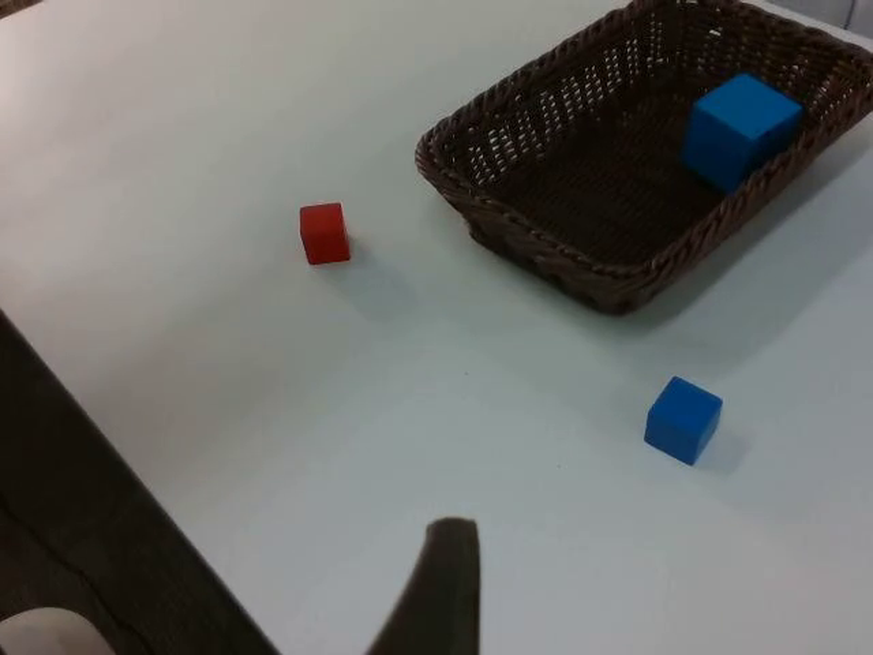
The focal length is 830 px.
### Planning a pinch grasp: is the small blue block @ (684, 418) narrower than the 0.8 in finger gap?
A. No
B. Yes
A

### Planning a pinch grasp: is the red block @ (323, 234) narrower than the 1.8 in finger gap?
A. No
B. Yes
B

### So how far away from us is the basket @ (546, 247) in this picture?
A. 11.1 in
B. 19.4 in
B

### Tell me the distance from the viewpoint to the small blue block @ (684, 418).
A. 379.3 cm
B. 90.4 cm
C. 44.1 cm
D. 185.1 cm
C

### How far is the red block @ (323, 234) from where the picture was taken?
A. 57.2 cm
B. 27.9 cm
A

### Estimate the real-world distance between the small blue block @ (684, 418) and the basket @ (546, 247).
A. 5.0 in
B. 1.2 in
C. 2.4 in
A

